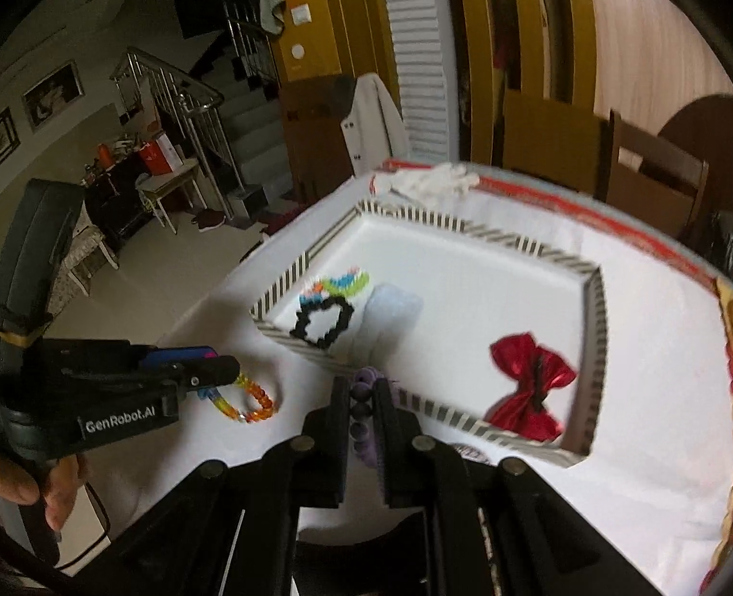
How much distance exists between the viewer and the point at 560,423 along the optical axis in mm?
194

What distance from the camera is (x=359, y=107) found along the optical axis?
848 mm

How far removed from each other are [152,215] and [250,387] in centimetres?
353.1

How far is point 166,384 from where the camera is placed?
0.326ft

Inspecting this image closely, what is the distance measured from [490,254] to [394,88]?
91.6 centimetres

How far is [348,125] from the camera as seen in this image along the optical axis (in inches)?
35.99

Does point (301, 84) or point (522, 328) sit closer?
point (522, 328)

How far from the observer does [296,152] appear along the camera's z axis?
1041mm

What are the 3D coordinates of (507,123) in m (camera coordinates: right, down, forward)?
(0.457, -0.564, 0.749)

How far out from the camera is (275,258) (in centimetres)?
39.7

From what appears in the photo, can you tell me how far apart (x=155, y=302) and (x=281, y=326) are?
1.82 meters

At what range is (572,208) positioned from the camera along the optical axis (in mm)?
410

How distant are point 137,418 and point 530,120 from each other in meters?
1.05

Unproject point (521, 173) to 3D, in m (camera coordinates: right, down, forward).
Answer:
(0.523, -0.421, 0.831)

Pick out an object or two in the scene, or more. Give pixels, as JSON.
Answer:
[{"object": "rainbow bracelet", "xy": [254, 405]}]

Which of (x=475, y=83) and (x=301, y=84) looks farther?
(x=301, y=84)

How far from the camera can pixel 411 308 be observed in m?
0.26

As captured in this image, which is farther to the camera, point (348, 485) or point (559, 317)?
point (559, 317)
